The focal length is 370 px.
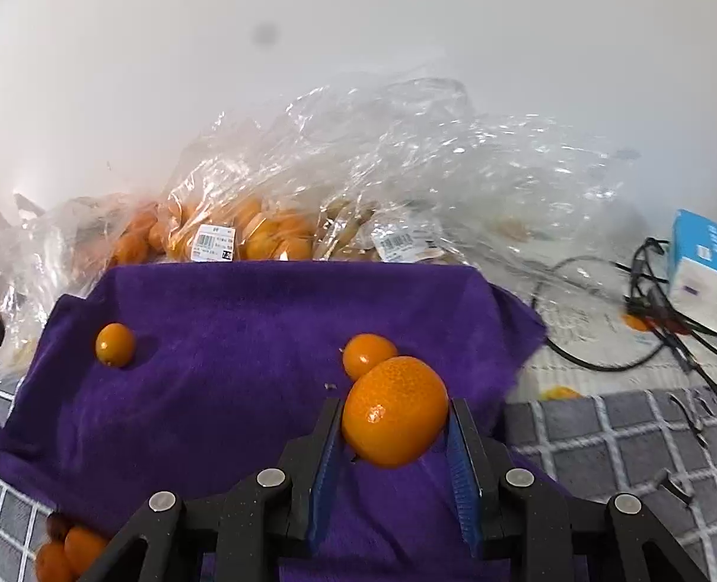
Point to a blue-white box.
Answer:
[710, 280]

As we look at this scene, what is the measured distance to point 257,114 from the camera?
33.7 centimetres

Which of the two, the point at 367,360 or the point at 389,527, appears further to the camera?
the point at 367,360

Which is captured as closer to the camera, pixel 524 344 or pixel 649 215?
pixel 524 344

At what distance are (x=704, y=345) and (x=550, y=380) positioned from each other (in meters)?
0.168

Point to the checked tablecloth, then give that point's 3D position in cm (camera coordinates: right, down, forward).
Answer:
[654,434], at (17.6, 8.4, 15.3)

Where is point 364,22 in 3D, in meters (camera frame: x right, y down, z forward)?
(-0.002, -0.253, 0.277)

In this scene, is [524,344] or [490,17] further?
[490,17]

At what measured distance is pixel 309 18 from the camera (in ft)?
0.917

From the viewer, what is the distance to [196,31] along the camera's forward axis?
0.290 metres

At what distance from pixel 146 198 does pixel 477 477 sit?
45.6cm

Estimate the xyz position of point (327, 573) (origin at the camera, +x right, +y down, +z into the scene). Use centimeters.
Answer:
(-1.8, 12.6, 12.8)

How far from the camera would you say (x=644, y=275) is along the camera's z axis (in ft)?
0.894

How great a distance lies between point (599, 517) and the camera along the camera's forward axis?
0.056 metres

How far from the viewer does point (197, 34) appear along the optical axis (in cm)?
29.3

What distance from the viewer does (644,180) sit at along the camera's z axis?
1.006ft

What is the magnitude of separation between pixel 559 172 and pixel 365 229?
0.170m

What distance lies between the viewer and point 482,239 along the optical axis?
11.06 inches

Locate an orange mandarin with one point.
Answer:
(394,409)

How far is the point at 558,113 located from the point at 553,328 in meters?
0.222
